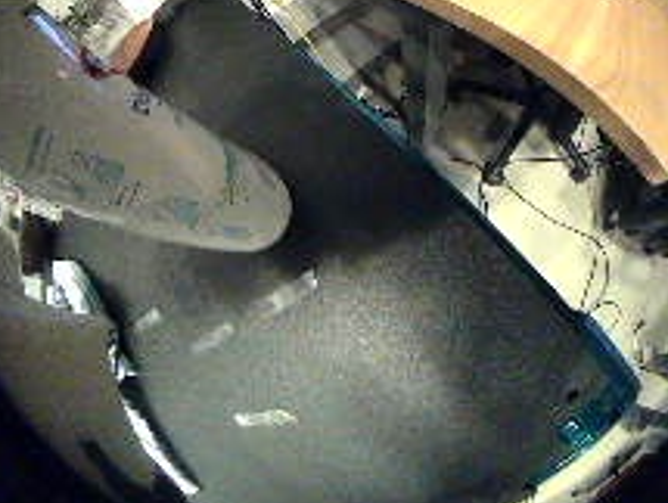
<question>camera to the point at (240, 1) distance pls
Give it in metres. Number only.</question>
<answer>0.172</answer>
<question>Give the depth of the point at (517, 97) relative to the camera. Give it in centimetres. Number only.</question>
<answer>60.6</answer>
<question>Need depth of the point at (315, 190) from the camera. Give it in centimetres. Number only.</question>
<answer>13.5</answer>
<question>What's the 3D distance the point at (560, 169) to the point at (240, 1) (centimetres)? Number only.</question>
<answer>116.3</answer>
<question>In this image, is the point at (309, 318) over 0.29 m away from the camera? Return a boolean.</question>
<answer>false</answer>
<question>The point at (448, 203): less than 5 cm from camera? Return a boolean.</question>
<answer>false</answer>
